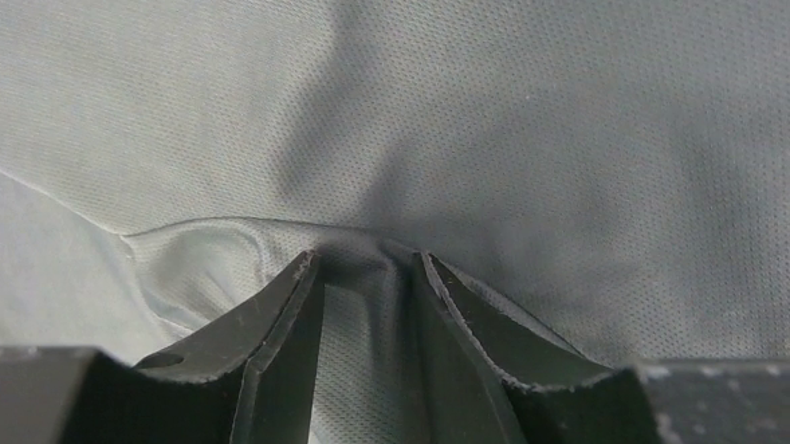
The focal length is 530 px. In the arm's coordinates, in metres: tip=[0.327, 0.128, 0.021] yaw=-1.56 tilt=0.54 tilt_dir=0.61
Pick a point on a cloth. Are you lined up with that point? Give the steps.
Cloth: at (204, 75)
Spot straight below the gripper: (366, 262)
Error right in the image ~ -0.047 m
Error up in the image ~ 0.049 m
Image right, in the arm's axes = (cos(yaw), sin(yaw)) = (cos(-1.56), sin(-1.56)) = (0.011, -1.000)
Image up, in the arm's axes = (-sin(yaw), cos(yaw)) = (1.000, 0.011)
Move = error right * image right + error up * image up = -0.047 * (0.011, -1.000) + 0.049 * (1.000, 0.011) = (0.048, 0.048) m
Goal = tip + move = (0.327, 0.128) + (0.048, 0.048) = (0.375, 0.176) m
Distance to move = sqrt(0.048**2 + 0.048**2) = 0.068 m
Lined up (within 0.02 m)? 0.068 >= 0.02, so no
